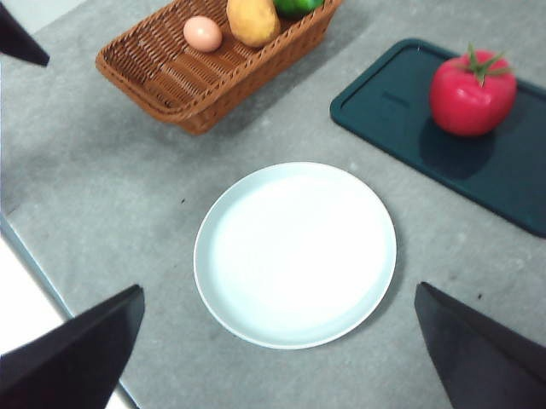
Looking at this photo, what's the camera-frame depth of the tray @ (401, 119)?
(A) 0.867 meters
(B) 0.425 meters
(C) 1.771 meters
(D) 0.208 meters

(B)

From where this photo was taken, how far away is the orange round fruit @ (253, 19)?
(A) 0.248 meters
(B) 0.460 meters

(B)

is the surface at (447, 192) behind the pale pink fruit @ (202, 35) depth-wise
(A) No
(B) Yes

(A)

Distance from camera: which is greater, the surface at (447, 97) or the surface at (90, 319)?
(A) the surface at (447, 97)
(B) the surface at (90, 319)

(A)

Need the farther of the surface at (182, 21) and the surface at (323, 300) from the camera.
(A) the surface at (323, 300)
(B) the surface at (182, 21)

(B)

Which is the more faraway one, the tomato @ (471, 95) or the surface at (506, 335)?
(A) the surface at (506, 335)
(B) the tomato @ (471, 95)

(B)

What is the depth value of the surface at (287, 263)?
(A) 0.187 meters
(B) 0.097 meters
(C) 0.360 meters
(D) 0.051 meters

(C)

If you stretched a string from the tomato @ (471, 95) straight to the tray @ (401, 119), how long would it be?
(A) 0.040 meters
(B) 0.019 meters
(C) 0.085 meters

(C)

